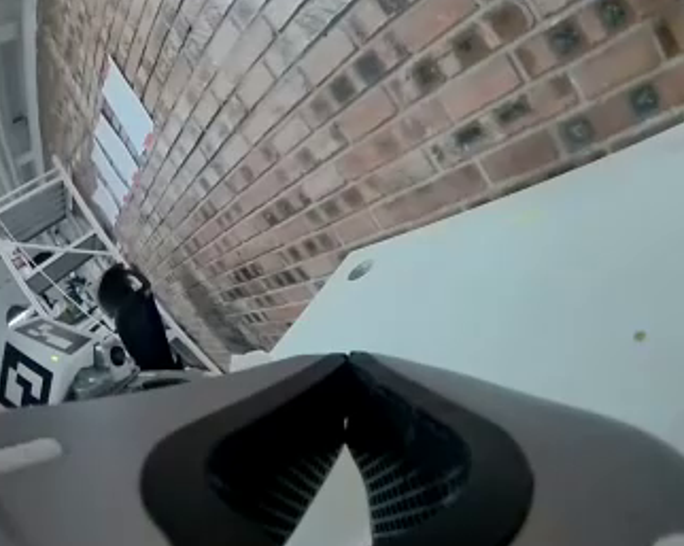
what depth is pixel (595, 134) at
Answer in a sentence. Its depth is about 33.7 centimeters.
How far is pixel (423, 315) from me, looking through this camera? Tell me briefly. Depth: 37.6 centimeters.
What distance is pixel (330, 336) from the camera at? Answer in a sentence. I'd estimate 47.5 centimeters.
Is the separation between pixel (105, 96) and the camera under 140 centimeters? Yes
Of pixel (317, 315) and pixel (634, 313), which is a longer way from the camera? Answer in a sentence. It would be pixel (317, 315).
